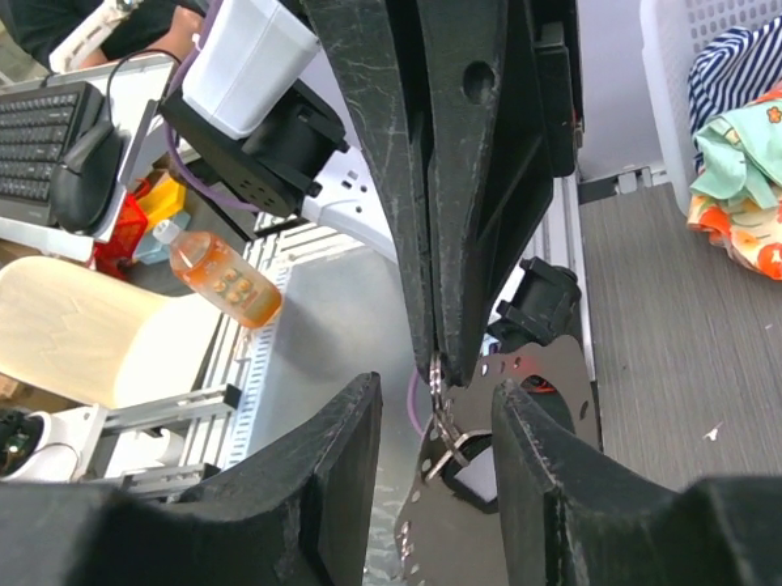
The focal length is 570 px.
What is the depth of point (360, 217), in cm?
46.4
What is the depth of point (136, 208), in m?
2.878
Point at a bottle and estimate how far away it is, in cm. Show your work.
Position in the image: (211, 268)
Endpoints: (159, 224), (271, 318)
Apparent span = √((271 - 159)² + (318 - 224)²) = 146 px
True span ≈ 20.2 cm
Depth = focal length · true span / apparent span = 570 · 20.2 / 146 = 78.9 cm
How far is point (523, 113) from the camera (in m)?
0.163
